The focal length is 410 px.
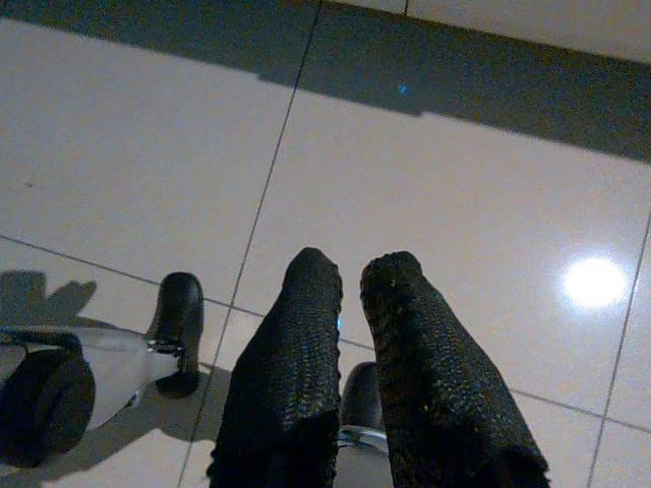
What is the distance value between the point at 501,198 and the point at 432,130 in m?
0.15

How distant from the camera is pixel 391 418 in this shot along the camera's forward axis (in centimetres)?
7.2

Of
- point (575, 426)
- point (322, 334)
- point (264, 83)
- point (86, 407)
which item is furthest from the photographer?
point (264, 83)

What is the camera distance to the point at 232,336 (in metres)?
0.63

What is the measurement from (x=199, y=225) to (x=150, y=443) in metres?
0.34

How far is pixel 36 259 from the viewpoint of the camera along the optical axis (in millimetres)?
680

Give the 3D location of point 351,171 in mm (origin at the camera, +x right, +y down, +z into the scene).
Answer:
(41, -108, 645)

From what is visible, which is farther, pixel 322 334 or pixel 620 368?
pixel 620 368

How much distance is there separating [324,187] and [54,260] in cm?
46.9

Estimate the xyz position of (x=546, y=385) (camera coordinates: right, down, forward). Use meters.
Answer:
(0.320, 0.212, 0.585)

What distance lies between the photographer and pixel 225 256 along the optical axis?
2.131ft

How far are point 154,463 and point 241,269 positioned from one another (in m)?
0.32

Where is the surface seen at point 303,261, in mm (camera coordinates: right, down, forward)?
(-5, 5, 91)

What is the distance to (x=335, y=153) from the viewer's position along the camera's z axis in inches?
25.62

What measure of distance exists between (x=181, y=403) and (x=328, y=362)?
2.102 ft

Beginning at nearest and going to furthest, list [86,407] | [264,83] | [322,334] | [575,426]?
[322,334] < [86,407] < [575,426] < [264,83]

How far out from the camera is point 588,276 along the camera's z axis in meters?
0.60

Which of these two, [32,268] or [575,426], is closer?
[575,426]

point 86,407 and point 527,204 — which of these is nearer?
point 86,407

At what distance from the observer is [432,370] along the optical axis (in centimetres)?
6.2

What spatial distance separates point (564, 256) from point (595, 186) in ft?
0.39

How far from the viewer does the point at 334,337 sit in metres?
0.07

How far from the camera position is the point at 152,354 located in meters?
0.47
